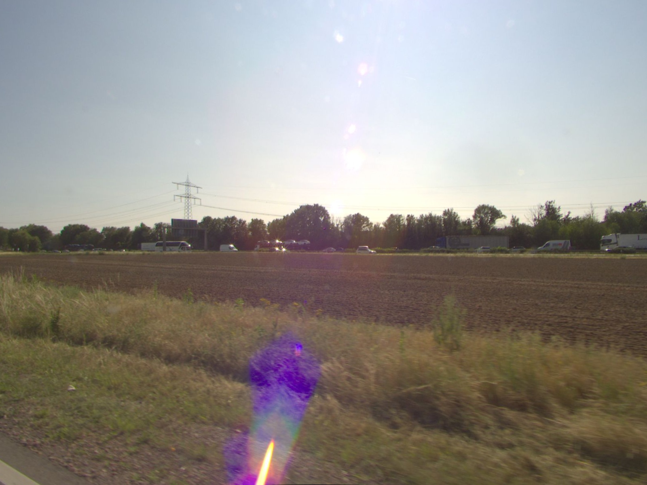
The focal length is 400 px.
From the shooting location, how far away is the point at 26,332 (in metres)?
7.66

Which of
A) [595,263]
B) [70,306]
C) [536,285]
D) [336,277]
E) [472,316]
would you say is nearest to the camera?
[70,306]

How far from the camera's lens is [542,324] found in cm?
956

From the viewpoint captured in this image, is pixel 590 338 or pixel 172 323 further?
pixel 590 338

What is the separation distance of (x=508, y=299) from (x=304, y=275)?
13590mm

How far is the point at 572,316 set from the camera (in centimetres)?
1067

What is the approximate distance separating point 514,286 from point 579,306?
740 centimetres

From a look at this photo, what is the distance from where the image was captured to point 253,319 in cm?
691

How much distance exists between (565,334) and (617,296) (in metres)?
9.78

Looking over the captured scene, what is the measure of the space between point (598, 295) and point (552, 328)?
29.9 feet

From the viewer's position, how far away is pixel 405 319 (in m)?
9.86

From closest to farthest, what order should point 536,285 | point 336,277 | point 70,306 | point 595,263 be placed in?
point 70,306, point 536,285, point 336,277, point 595,263

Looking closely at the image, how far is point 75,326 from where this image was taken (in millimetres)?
7284

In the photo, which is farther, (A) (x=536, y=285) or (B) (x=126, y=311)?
(A) (x=536, y=285)

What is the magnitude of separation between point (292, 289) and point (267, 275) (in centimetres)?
884

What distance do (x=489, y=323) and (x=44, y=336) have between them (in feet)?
30.9

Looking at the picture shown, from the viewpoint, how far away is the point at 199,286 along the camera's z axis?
17.1 metres

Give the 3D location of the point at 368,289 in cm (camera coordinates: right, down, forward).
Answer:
(183, 189, 1636)

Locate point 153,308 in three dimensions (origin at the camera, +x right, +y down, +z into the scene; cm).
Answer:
(-351, 130, 806)

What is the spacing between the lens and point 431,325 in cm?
914

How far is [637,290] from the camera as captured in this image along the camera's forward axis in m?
18.9

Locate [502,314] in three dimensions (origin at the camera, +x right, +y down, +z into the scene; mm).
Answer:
(4810, 1867, 10807)

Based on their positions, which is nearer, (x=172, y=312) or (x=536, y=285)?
(x=172, y=312)
